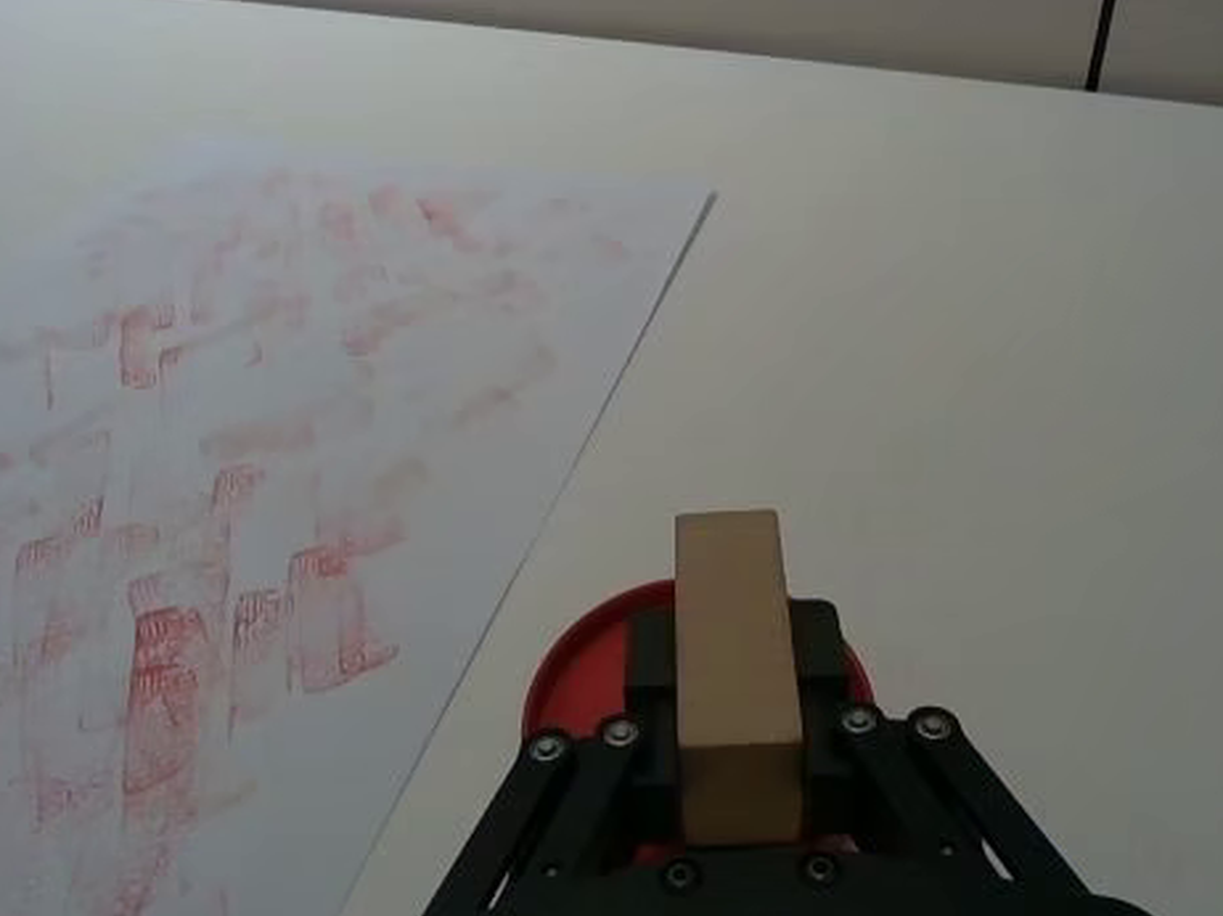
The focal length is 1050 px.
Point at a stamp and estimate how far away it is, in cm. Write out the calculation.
Position in the image: (737, 668)
Edge pixels: (677, 681), (798, 675)
Apparent span = √((798 − 677)² + (681 − 675)²) = 121 px
True span ≈ 1.7 cm
Depth = focal length × true span ÷ apparent span = 1050 × 1.7 ÷ 121 = 14.8 cm
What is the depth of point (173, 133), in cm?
40.0
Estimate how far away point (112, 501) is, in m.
0.251
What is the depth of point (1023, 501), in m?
0.246
